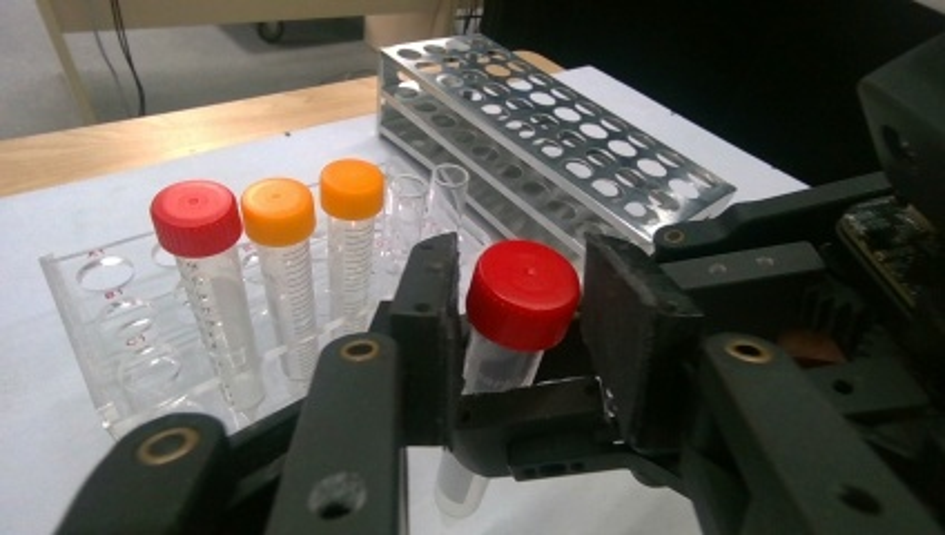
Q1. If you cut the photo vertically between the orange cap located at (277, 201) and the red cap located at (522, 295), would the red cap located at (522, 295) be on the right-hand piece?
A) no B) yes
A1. B

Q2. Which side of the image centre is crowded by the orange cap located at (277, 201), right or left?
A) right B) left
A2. B

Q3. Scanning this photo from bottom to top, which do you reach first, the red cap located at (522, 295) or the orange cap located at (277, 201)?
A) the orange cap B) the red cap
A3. B

